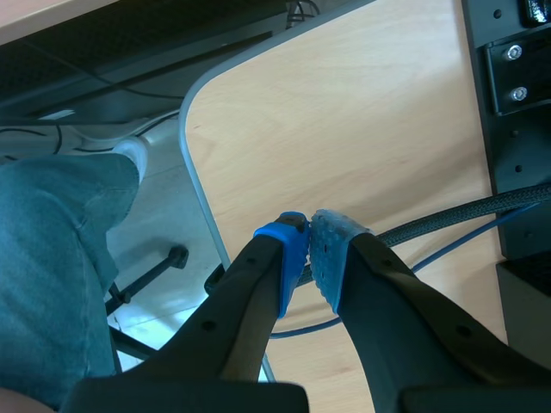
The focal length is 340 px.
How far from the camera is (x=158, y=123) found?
0.967 m

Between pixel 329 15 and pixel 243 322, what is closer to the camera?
pixel 243 322

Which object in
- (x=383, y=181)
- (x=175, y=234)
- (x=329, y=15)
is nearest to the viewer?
(x=329, y=15)

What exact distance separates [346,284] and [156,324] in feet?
3.884

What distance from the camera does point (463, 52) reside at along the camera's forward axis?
26.2 cm

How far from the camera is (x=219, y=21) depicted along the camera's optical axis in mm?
411

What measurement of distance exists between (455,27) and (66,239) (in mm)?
583

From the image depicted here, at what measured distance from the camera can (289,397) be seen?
46mm

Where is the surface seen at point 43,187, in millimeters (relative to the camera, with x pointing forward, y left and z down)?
(537, 377, -42)

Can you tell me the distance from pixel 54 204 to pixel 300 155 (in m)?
0.459

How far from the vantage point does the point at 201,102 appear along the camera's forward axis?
0.268m

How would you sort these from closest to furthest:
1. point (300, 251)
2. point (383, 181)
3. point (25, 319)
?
1. point (300, 251)
2. point (383, 181)
3. point (25, 319)

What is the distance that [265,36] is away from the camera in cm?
48.8

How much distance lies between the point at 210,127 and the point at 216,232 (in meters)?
0.090

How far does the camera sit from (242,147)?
0.279 m

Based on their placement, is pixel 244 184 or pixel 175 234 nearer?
pixel 244 184

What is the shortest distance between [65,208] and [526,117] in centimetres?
62.2

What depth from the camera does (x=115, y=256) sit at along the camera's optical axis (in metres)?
1.083

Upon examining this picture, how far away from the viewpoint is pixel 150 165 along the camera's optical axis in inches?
39.37

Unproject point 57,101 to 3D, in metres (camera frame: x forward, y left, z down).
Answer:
(0.502, 0.331, -0.167)

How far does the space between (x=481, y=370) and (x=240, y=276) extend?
0.173 ft

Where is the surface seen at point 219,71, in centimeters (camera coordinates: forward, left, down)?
(26.2, 4.6, -11.0)

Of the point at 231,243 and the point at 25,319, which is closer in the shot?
the point at 231,243
